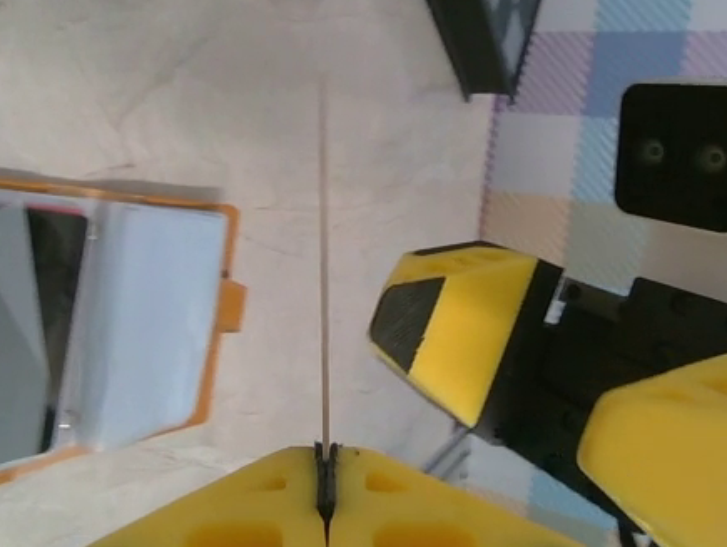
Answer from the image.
The distance separating the card holder at <32, 337> and the surface at <370, 536> is roughly 186 mm.
The camera's distance to the desk at <216, 54> comes out to 287 mm.
Seen from the camera, the card holder at <32, 337> lies at a depth of 216 mm.
The Euclidean distance from the surface at <721, 127> to the desk at <216, 54> measures 203 mm.
The direct distance between the surface at <45, 500> and the surface at <59, 251> works out to 100 mm.
Seen from the camera, of the surface at <102, 415> and the surface at <721, 127> the further one is the surface at <102, 415>.
